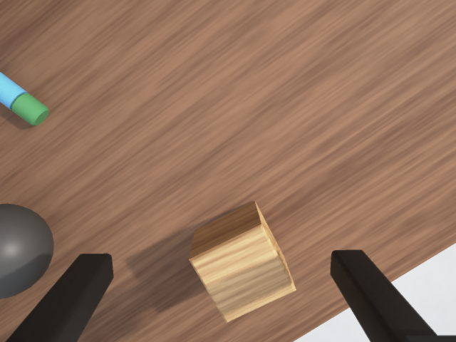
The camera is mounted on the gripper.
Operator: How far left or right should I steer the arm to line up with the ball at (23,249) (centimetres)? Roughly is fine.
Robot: left 8
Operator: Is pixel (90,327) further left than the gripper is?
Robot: yes
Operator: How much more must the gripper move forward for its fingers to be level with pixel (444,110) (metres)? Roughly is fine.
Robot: 0.05
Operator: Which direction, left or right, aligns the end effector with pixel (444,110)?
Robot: right
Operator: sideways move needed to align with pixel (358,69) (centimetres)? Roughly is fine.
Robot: right 7
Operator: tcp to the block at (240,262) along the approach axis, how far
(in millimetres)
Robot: 14
